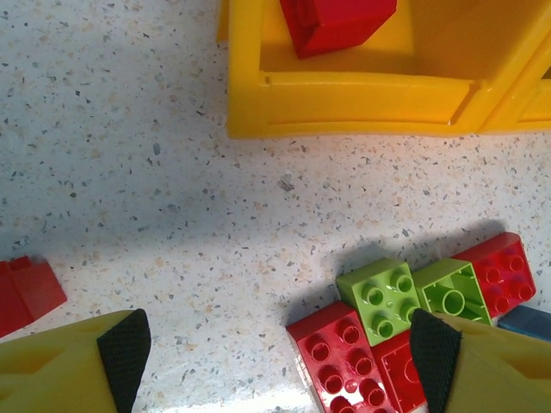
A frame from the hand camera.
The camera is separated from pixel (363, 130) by 5.8 in.
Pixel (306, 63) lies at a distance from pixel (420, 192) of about 3.7 in.
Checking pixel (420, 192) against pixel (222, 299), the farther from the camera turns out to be pixel (420, 192).
